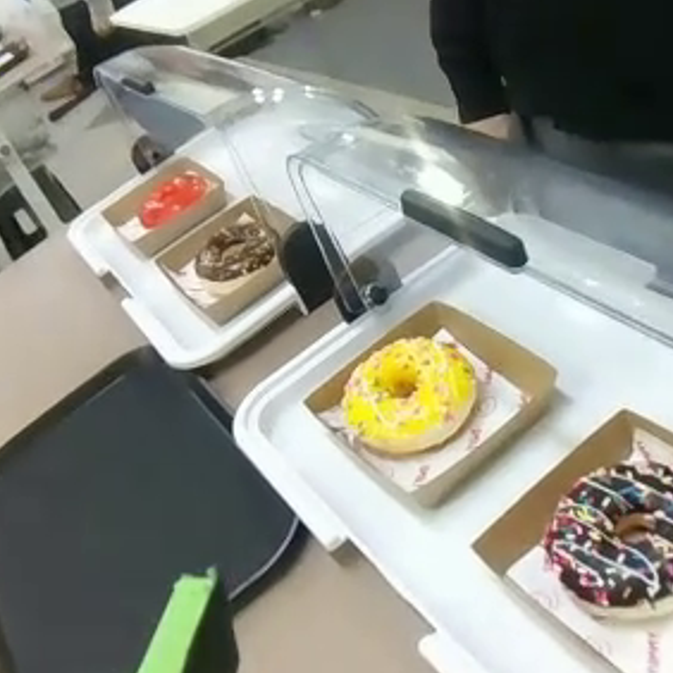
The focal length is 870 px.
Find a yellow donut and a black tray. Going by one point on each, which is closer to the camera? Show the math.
Yellow donut: at (411, 394), depth ≈ 58.8 cm
Black tray: at (125, 490), depth ≈ 70.8 cm
Comparison: 58.8 < 70.8
Closer: yellow donut
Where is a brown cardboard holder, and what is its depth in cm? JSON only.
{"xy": [533, 375], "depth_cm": 54.6}
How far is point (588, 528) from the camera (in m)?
0.437
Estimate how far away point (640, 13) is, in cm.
52.6
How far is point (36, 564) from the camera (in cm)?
67.5
